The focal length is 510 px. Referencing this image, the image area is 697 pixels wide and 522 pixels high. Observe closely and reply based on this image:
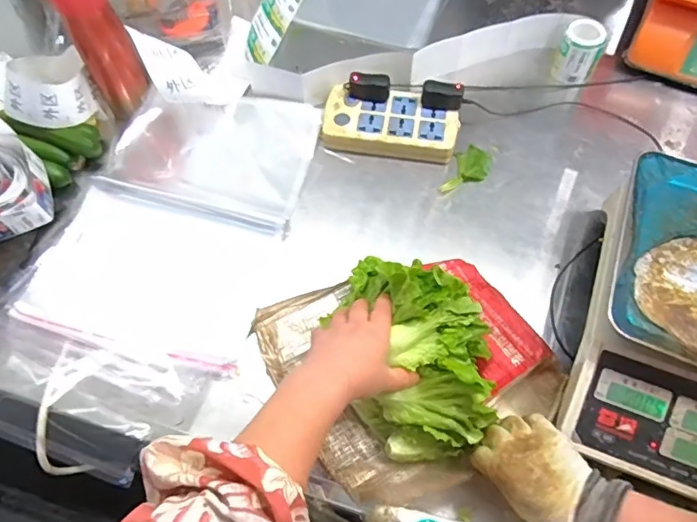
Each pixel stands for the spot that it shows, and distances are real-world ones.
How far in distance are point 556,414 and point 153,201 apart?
0.533m

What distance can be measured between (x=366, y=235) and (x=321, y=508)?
12.30 inches

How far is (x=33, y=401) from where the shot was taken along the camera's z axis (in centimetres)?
52.7

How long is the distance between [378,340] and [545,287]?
25.3 cm

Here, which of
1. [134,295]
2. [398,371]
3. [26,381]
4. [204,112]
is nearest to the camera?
[398,371]

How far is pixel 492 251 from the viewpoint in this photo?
620mm

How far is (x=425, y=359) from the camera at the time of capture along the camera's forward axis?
471mm

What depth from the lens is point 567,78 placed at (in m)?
0.748

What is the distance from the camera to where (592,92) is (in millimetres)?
780

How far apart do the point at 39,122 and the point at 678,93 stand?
87.8 cm

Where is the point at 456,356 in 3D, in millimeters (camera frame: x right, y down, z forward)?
(103, 91, 480)

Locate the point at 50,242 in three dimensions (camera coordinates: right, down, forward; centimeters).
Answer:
(-35.9, -2.2, 63.1)

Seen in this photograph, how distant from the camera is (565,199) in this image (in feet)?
2.111

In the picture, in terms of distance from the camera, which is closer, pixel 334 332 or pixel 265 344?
pixel 334 332

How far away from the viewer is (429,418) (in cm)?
46.8

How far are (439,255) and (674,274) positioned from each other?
25.0 centimetres

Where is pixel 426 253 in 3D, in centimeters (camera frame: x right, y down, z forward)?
(9.7, -0.9, 62.6)

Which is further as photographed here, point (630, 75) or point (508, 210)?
point (630, 75)

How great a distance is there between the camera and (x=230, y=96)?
2.419ft

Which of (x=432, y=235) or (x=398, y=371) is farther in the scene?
(x=432, y=235)

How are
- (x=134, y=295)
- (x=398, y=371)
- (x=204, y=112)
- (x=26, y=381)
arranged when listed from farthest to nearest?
(x=204, y=112)
(x=134, y=295)
(x=26, y=381)
(x=398, y=371)

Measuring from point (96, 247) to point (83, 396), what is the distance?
189mm

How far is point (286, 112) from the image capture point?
72.0 centimetres
